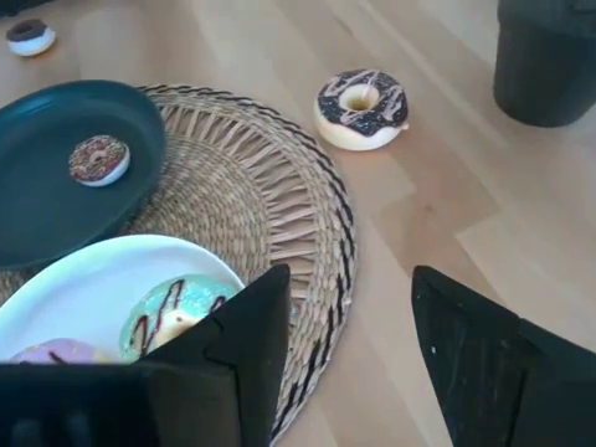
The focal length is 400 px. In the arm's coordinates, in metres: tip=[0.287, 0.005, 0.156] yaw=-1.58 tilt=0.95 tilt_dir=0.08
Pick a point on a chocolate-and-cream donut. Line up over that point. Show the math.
Chocolate-and-cream donut: at (360, 103)
Spot straight below the gripper: (366, 400)
Offset right in the picture ≈ 0.010 m
Offset up in the picture ≈ 0.231 m
Picture right, in the arm's axes = (cos(yaw), sin(yaw)) = (cos(-1.58), sin(-1.58)) = (-0.009, -1.000)
Picture up, in the arm's axes = (-sin(yaw), cos(yaw)) = (1.000, -0.009)
Move = offset right * picture right + offset up * picture up = 0.010 * (-0.009, -1.000) + 0.231 * (1.000, -0.009) = (0.231, -0.012) m
New position = tip + move = (0.287, 0.005) + (0.231, -0.012) = (0.518, -0.007) m
Distance to move = sqrt(0.231^2 + (-0.012)^2) = 0.231 m
Lined up before the move (within 0.02 m)? 0.231 >= 0.02, so no
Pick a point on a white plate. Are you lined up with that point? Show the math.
White plate: at (73, 303)
Spot straight below the gripper: (366, 400)
Offset right in the picture ≈ -0.203 m
Offset up in the picture ≈ 0.063 m
Picture right, in the arm's axes = (cos(yaw), sin(yaw)) = (cos(-1.58), sin(-1.58)) = (-0.009, -1.000)
Picture up, in the arm's axes = (-sin(yaw), cos(yaw)) = (1.000, -0.009)
Move = offset right * picture right + offset up * picture up = -0.203 * (-0.009, -1.000) + 0.063 * (1.000, -0.009) = (0.065, 0.202) m
New position = tip + move = (0.287, 0.005) + (0.065, 0.202) = (0.352, 0.207) m
Distance to move = sqrt(0.065^2 + 0.202^2) = 0.212 m
Lined up (within 0.02 m)? 0.212 >= 0.02, so no
